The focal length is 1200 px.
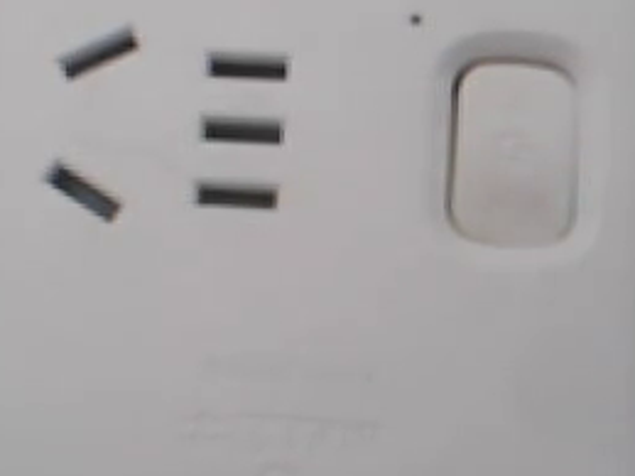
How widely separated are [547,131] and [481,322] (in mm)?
20

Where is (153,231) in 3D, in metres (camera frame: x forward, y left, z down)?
(0.107, 0.015, -0.001)

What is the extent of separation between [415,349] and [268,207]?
0.061ft

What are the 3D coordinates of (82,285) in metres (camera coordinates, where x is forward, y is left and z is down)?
(0.106, 0.021, 0.004)

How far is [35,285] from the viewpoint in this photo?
0.106 m

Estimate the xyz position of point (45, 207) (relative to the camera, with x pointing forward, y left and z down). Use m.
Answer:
(0.108, 0.024, -0.003)

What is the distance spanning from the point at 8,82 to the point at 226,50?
0.020 m

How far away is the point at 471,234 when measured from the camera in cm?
11.0

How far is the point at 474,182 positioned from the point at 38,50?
0.042m

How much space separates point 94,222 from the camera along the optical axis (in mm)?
107

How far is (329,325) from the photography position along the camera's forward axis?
10.5 cm

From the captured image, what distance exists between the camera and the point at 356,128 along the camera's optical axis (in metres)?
0.110

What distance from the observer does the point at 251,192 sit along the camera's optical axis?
109 millimetres

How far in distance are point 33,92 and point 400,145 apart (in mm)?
34

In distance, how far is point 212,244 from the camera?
107mm

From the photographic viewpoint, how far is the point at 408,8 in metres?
0.114

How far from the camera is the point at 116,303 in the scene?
0.105 meters

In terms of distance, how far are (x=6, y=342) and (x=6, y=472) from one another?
0.037 feet
